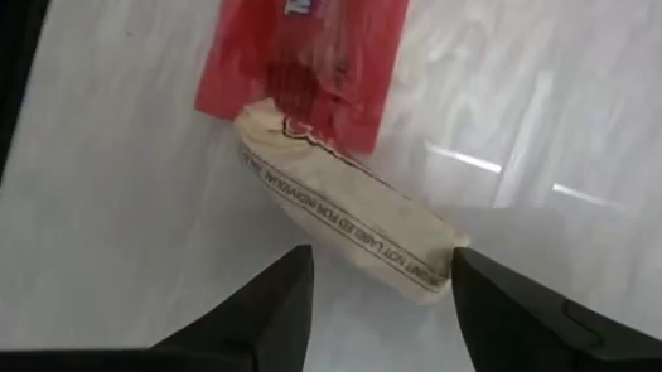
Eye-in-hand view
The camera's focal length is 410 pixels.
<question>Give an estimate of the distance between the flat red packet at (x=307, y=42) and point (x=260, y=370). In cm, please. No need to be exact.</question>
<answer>9 centimetres.</answer>
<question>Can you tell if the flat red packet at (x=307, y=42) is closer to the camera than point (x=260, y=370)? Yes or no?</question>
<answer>No.</answer>
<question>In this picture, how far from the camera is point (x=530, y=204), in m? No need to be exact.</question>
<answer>0.12 metres.</answer>
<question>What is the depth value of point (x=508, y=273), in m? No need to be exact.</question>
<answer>0.09 metres.</answer>
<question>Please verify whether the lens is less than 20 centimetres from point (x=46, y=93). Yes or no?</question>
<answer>Yes.</answer>
